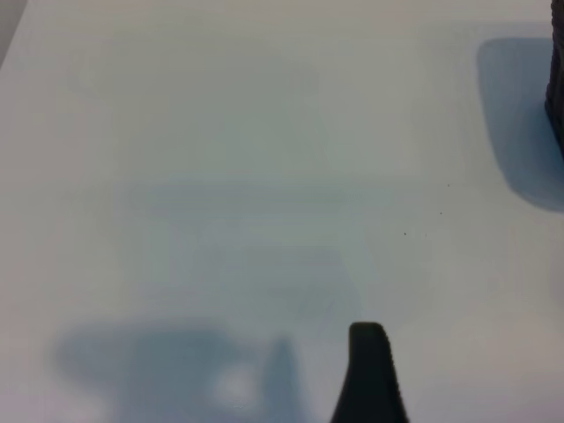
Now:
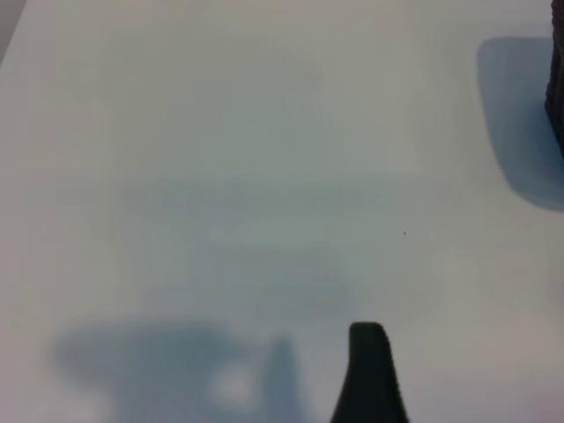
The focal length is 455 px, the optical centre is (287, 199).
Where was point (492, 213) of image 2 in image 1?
[491, 214]
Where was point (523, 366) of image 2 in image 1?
[522, 367]
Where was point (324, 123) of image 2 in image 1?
[324, 124]
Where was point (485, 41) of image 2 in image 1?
[485, 42]
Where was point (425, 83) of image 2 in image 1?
[425, 83]
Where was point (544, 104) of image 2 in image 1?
[544, 105]
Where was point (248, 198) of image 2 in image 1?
[247, 199]
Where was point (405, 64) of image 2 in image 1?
[405, 65]
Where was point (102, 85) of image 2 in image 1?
[102, 86]
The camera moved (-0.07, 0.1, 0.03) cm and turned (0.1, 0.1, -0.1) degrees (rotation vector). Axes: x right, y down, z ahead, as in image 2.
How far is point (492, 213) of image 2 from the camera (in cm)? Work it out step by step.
Match in image 1: (491, 214)
Lens distortion: small
With the camera's turn undone = (491, 214) rotated by (-0.1, -0.1, 0.1) degrees = (490, 215)
Parallax in x = 490 - 492 = -2 px, too small to triangulate
Depth ≈ 29.7 cm
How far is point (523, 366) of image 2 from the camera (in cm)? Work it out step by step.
Match in image 1: (522, 367)
Lens distortion: small
With the camera's turn undone = (522, 367) rotated by (-0.1, -0.1, 0.1) degrees = (521, 368)
Parallax in x = 521 - 523 = -2 px, too small to triangulate
Depth ≈ 24.8 cm
